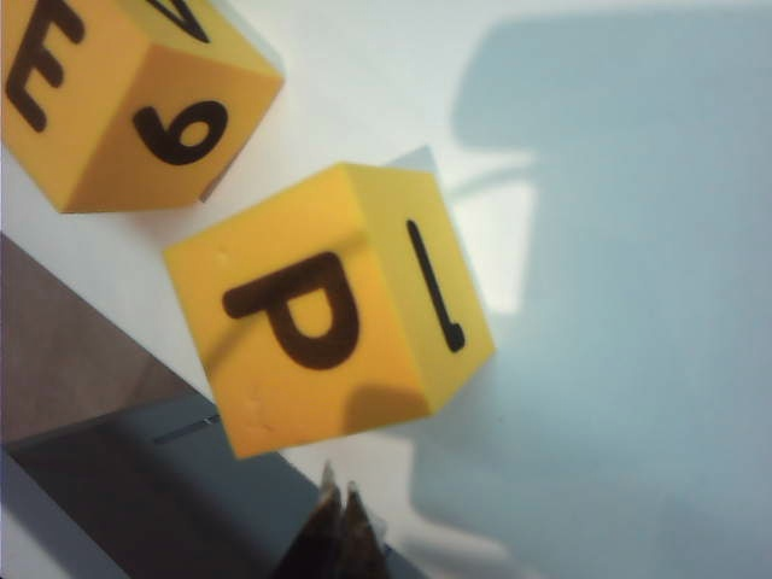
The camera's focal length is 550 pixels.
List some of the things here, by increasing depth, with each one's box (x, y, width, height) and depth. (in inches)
yellow letter cube: [165, 164, 328, 293]; 4.2 in
yellow letter cube: [2, 0, 280, 211]; 4.9 in

